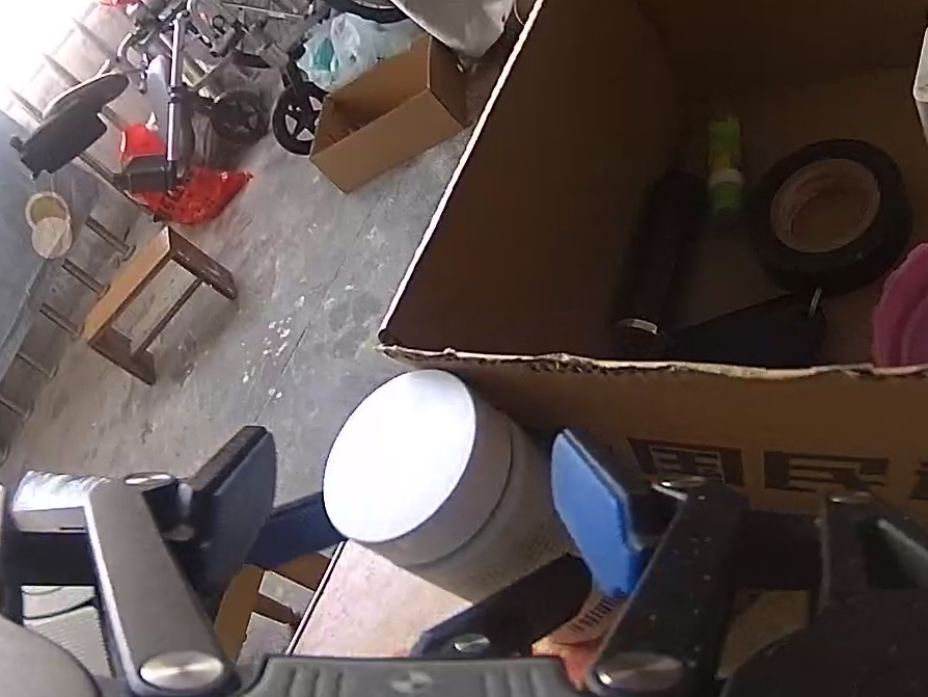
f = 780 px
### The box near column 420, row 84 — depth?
1.55 m

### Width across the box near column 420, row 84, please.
0.34 m

